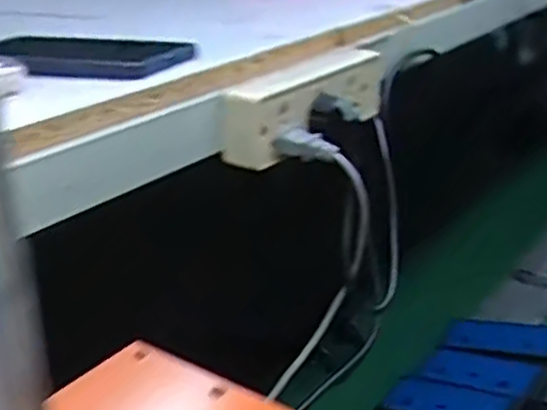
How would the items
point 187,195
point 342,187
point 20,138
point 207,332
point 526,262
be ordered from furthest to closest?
point 526,262
point 207,332
point 187,195
point 342,187
point 20,138

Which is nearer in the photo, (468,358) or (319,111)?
(319,111)

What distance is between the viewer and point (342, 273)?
545 millimetres

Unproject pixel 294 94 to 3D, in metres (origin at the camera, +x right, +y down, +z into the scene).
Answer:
(0.014, -0.075, 0.510)

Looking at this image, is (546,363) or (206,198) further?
(546,363)

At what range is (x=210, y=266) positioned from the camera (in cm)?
58.7

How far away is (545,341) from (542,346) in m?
0.012

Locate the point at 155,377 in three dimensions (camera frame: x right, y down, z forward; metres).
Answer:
(-0.056, 0.081, 0.353)

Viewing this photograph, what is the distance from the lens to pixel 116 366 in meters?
0.360

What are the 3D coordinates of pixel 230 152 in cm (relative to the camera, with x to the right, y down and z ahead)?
(-2.9, -3.5, 50.5)

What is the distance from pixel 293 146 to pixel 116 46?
0.530 ft

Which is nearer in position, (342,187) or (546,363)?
(342,187)

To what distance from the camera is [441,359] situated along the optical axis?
0.949m

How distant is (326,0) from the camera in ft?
2.657

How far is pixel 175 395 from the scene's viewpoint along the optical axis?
348 millimetres

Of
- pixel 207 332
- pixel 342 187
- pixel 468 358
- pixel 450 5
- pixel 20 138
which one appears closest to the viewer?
pixel 20 138

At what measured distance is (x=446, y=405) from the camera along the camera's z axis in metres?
0.866

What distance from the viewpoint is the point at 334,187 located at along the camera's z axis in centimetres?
50.5

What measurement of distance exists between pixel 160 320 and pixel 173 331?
14 millimetres

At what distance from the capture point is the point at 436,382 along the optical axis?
912 mm

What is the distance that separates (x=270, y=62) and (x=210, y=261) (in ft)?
0.525

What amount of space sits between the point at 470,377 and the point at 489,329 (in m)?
0.110

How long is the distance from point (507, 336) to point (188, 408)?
2.395 feet
